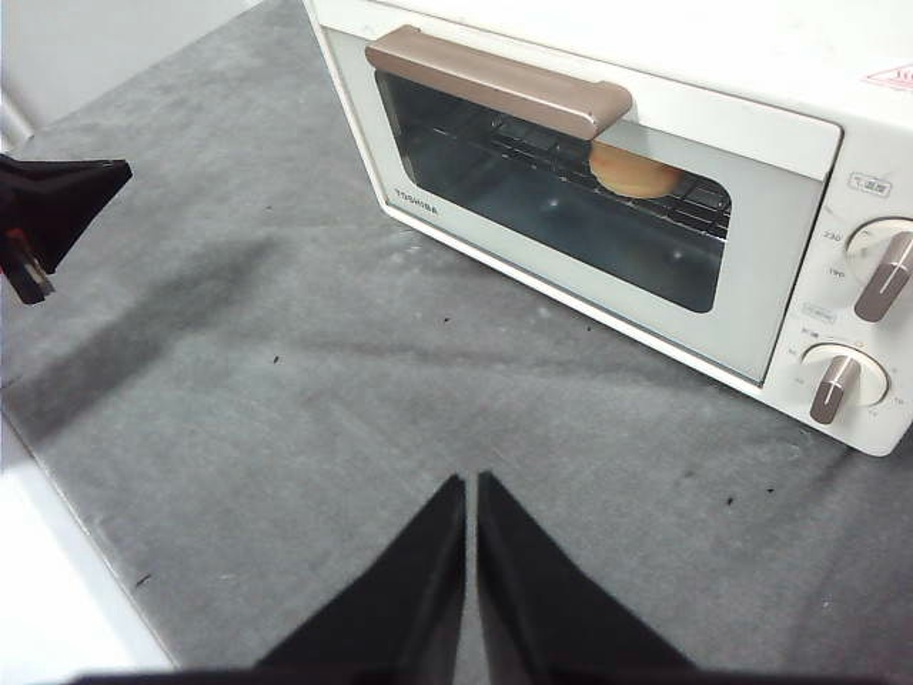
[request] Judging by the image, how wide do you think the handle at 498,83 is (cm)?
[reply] 2.4 centimeters
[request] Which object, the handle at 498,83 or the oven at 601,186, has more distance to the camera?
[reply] the oven
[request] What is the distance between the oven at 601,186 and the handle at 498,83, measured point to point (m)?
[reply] 0.095 meters
